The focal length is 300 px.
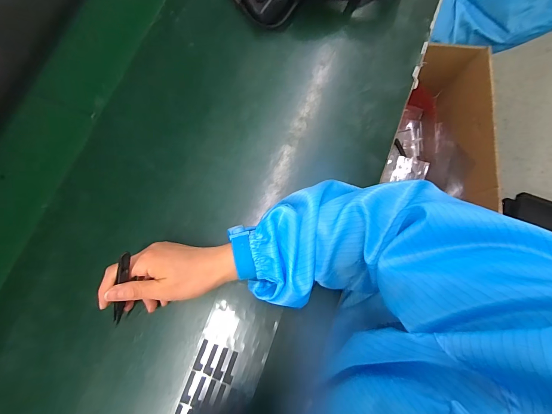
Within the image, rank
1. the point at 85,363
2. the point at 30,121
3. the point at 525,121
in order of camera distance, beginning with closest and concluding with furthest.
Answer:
the point at 85,363
the point at 30,121
the point at 525,121

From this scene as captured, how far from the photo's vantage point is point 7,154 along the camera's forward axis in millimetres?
395

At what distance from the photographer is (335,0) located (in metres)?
0.455

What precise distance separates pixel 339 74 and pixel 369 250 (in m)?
0.273

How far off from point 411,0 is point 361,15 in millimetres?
82

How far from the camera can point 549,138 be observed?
1.113 metres

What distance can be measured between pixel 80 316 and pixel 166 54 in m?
0.375

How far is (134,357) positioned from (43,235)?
196mm

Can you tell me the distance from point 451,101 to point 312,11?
1.679 ft

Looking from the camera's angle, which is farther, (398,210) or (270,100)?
(270,100)

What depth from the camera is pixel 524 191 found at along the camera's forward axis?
3.506 feet

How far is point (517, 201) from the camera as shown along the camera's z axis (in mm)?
1026

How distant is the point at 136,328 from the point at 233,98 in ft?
1.070

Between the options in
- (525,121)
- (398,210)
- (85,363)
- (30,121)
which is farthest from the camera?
(525,121)

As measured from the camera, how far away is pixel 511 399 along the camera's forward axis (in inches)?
6.71

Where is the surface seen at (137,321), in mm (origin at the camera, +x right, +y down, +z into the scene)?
(-170, 140, 358)

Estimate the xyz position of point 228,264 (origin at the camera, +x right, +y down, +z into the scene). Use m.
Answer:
(-0.053, 0.063, 0.328)

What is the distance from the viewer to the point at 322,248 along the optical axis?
315 mm

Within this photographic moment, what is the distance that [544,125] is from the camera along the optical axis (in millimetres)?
1116

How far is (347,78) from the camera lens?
43.5cm

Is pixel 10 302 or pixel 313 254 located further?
pixel 10 302

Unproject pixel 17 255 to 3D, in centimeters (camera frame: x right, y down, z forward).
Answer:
(-33.5, 6.3, 37.7)

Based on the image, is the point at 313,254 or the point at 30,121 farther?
the point at 30,121
